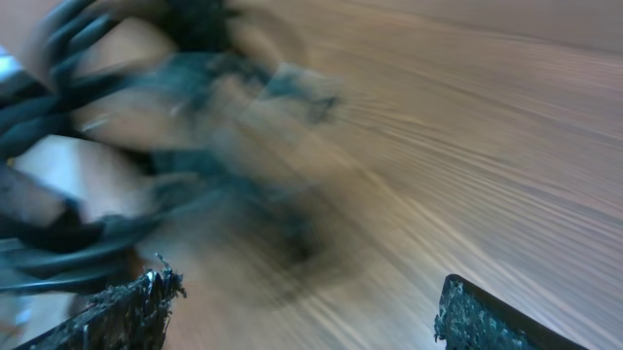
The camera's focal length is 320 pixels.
How far is pixel x=417, y=134 from me, looking through this camera (millimetres)? -> 482
Now find how far pixel x=483, y=149 is from pixel x=417, y=134. [millimetres] -> 94
If I'm looking through this camera, how far away is pixel x=483, y=149 (millimetres)? -> 428
Pixel x=466, y=172 closer than 300 millimeters to the lens? Return a boolean. -> false
How much distance separates the camera from pixel x=537, y=157 (millimetres)? -> 394
Please compare pixel x=325, y=41 and pixel x=546, y=23 and say which is nearer to the camera. -> pixel x=546, y=23
What is the distance between the camera and pixel x=311, y=90 (millimetres)? -> 645
Can you measure pixel x=537, y=157 to pixel x=466, y=172 (millimetres)? -> 85
